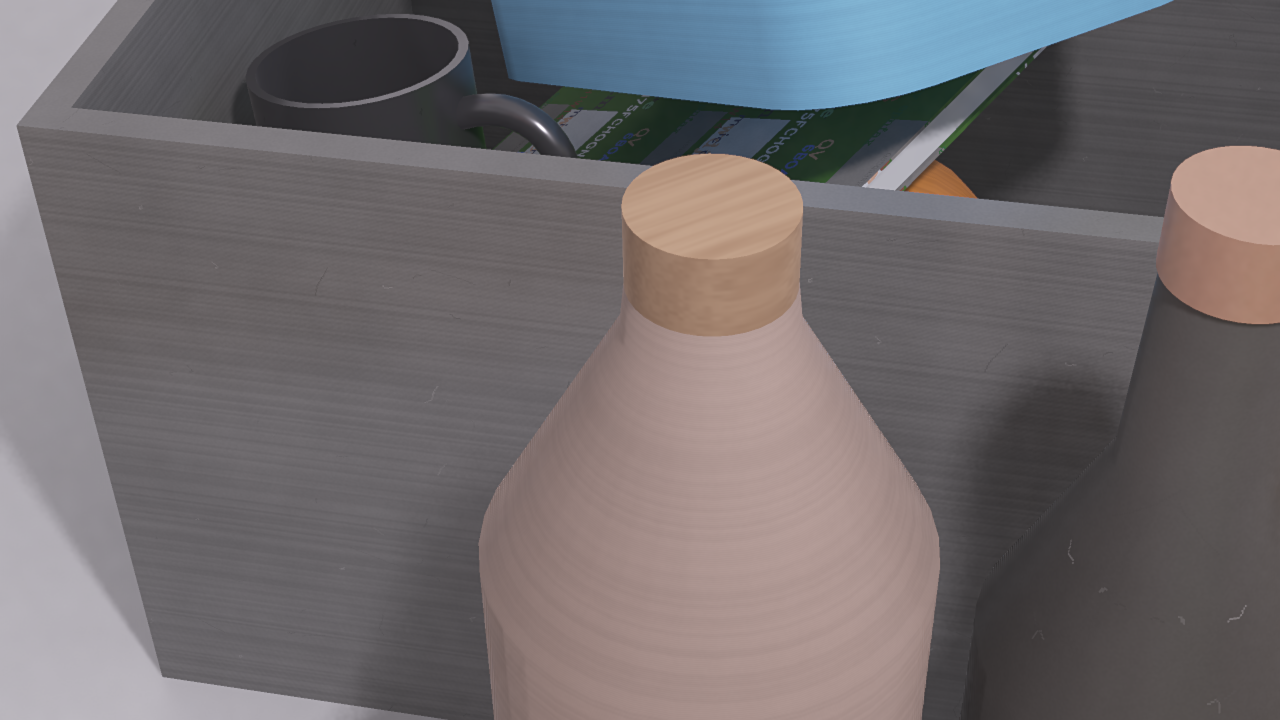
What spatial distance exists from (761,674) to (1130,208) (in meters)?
0.511

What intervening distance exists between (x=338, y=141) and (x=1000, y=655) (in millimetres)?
217

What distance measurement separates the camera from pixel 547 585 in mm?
343

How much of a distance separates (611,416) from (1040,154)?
1.626ft

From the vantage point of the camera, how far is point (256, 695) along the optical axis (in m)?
0.641

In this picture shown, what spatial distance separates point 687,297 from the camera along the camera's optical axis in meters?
0.312

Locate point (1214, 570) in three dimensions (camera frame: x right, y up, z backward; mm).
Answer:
(109, -40, -367)

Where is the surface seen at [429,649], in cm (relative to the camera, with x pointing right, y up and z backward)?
(-6.7, -9.2, -61.0)

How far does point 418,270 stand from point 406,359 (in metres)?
0.032

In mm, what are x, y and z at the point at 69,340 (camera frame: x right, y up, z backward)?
(-233, 8, -786)

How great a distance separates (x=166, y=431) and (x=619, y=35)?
17.8 centimetres

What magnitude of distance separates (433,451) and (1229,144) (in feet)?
1.251

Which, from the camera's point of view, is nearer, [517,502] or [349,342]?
[517,502]

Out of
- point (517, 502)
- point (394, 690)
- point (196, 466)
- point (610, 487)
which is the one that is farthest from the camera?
point (394, 690)

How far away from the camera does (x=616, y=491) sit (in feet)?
1.086

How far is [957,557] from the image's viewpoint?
53.9 cm

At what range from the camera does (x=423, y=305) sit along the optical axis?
20.40 inches

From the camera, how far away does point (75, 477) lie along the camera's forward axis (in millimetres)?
723

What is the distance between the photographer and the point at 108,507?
2.331 ft

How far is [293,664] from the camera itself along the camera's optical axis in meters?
0.629

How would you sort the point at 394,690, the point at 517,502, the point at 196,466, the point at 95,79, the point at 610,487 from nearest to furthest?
the point at 610,487 → the point at 517,502 → the point at 95,79 → the point at 196,466 → the point at 394,690

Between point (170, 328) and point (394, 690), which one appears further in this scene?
point (394, 690)
